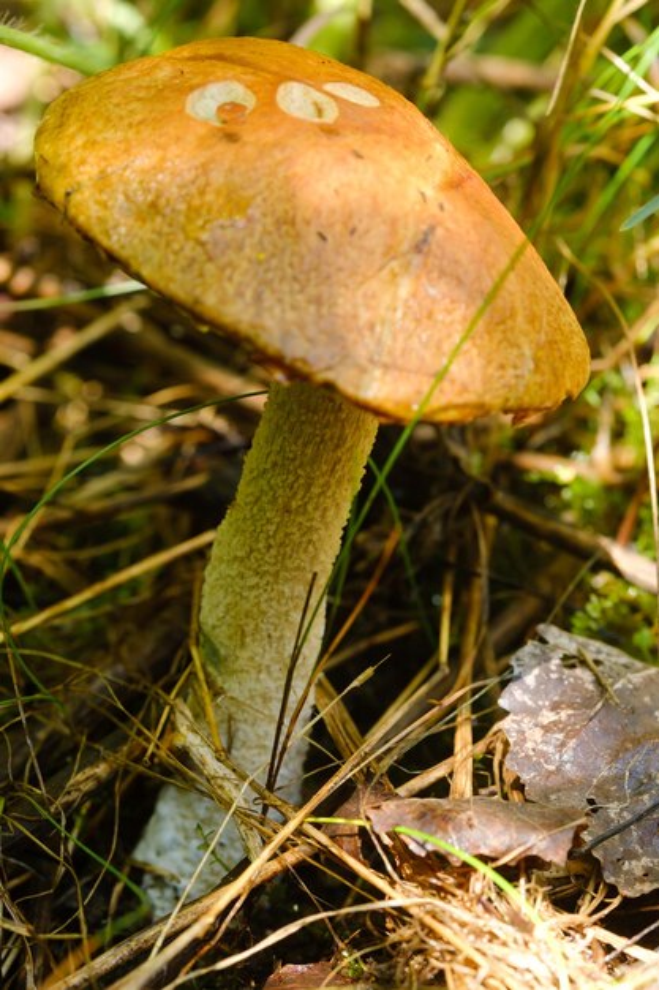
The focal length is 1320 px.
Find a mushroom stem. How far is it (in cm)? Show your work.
Position in the image: (264, 609)
Opposite edges: (165, 908), (326, 391)
Apparent size = sqrt((326 - 165)^2 + (908 - 391)^2) = 541 px
Real size: about 9.5 cm
Distance from the camera = focal length * real size / apparent size = 1320 * 9.5 / 541 = 23.2 cm
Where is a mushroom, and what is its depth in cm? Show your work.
Position in the image: (308, 298)
Opposite edges: (289, 45), (296, 791)
Apparent size = sqrt((296 - 289)^2 + (791 - 45)^2) = 746 px
Real size: about 10.8 cm
Distance from the camera = focal length * real size / apparent size = 1320 * 10.8 / 746 = 19.1 cm
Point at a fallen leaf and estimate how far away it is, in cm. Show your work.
Position in the image: (481, 826)
Opposite edges: (367, 815), (572, 835)
Apparent size = sqrt((572 - 367)^2 + (835 - 815)^2) = 206 px
Real size: about 3.3 cm
Distance from the camera = focal length * real size / apparent size = 1320 * 3.3 / 206 = 21.1 cm
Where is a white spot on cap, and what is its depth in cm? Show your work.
Position in the image: (220, 102)
Opposite edges: (185, 106), (255, 98)
Apparent size = sqrt((255 - 185)^2 + (106 - 98)^2) = 70 px
Real size: about 1.0 cm
Distance from the camera = focal length * real size / apparent size = 1320 * 1.0 / 70 = 18.9 cm
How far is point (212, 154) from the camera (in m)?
0.187
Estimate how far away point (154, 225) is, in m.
0.183
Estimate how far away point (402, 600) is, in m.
0.293
